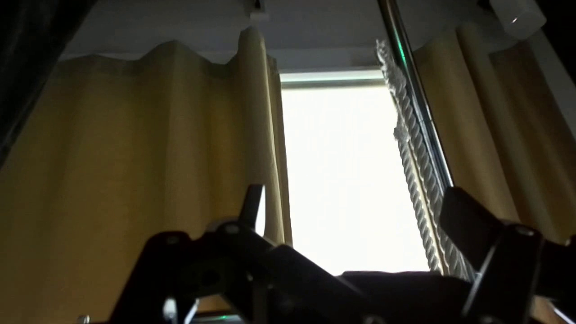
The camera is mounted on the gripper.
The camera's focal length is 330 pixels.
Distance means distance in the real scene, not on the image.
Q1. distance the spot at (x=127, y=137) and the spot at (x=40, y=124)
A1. It comes to 27.7 cm.

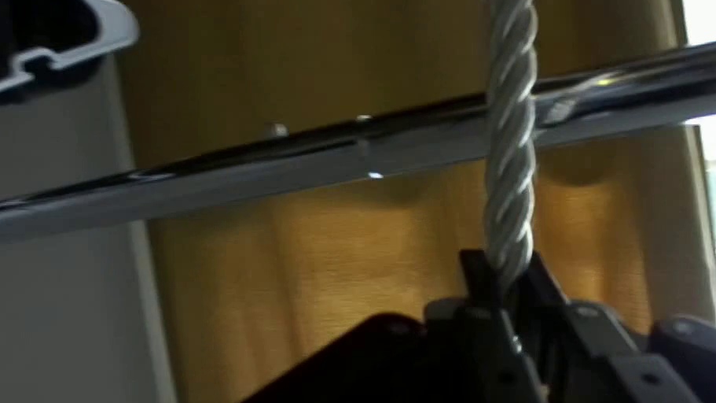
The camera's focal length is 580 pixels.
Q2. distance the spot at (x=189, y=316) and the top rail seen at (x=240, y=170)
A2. It comes to 87.0 cm.

